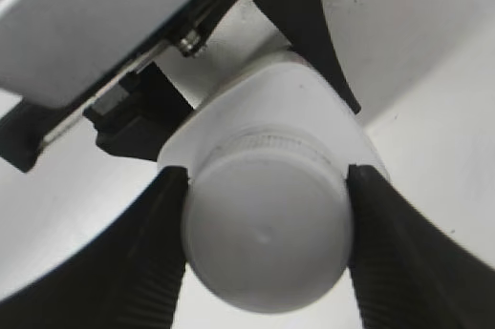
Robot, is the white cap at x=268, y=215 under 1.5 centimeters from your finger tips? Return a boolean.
False
